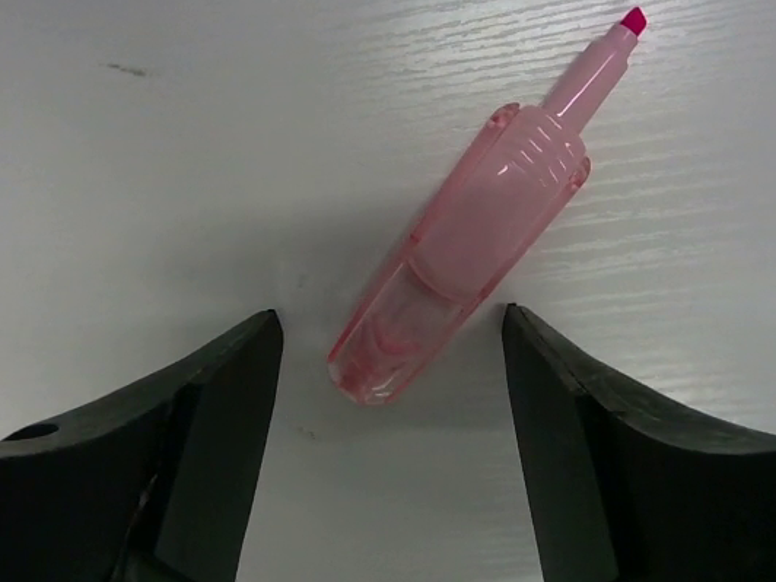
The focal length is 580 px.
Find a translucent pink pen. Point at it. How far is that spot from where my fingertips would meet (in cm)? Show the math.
Where the fingertips would meet: pixel (391, 324), depth ≈ 14.9 cm
Translucent pink pen: pixel (466, 258), depth ≈ 13.8 cm
Ahead = object depth - fingertip depth = 13.8 - 14.9 = -1.1 cm
Right of the fingertips ≈ 1.8 cm
Down from the fingertips ≈ -1.7 cm
Total distance = sqrt(ahead^2 + right^2 + down^2) = sqrt((-1.1)^2 + 1.8^2 + (-1.7)^2) = 2.7 cm
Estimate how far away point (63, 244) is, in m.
0.16
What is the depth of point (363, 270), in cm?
15.3
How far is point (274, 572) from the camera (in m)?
0.17
